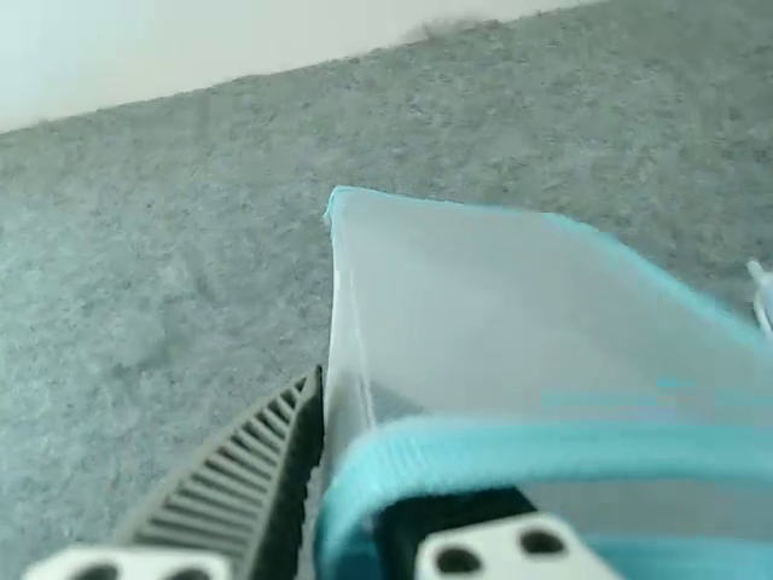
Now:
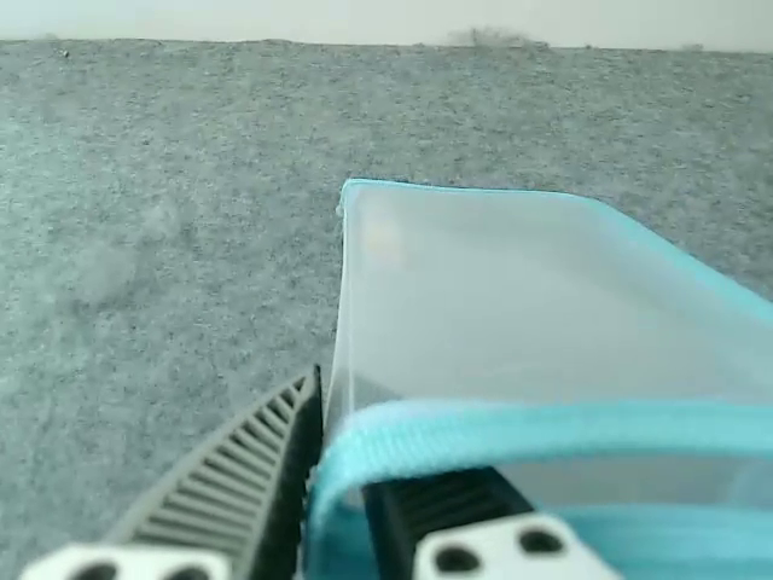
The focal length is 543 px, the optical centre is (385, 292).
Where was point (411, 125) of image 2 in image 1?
[384, 134]
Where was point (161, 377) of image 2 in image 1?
[204, 423]
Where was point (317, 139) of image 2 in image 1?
[300, 168]
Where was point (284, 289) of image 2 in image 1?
[296, 320]
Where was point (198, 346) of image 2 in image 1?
[231, 388]
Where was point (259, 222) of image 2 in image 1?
[262, 261]
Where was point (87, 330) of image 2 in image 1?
[133, 391]
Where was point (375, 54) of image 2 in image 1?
[338, 70]
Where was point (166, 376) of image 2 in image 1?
[208, 421]
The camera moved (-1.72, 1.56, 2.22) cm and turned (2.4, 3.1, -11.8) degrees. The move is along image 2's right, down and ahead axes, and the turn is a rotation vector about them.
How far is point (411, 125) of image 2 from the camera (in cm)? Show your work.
Match in image 1: (384, 134)
Lens distortion: small
With the camera's turn undone = (384, 134) rotated by (-2.4, -3.1, 11.8) degrees = (385, 158)
Shift in y = 158 - 125 = 33 px
Pixels from centre = 158 - 292 = -134 px
Depth = (focal length × move down - pixels from centre × move ahead) / shift = (543 × 1.56 - (-134) × 2.22) / 33 = (847.08 - (-297.48)) / 33 = 1144.56 / 33 = 34.7 cm
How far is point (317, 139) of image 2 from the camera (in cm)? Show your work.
Match in image 1: (300, 168)
Lens distortion: small
With the camera's turn undone = (300, 168) rotated by (-2.4, -3.1, 11.8) degrees = (296, 173)
Shift in y = 173 - 139 = 34 px
Pixels from centre = 173 - 292 = -119 px
Depth = (focal length × move down - pixels from centre × move ahead) / shift = (543 × 1.56 - (-119) × 2.22) / 34 = (847.08 - (-264.18)) / 34 = 1111.26 / 34 = 32.7 cm
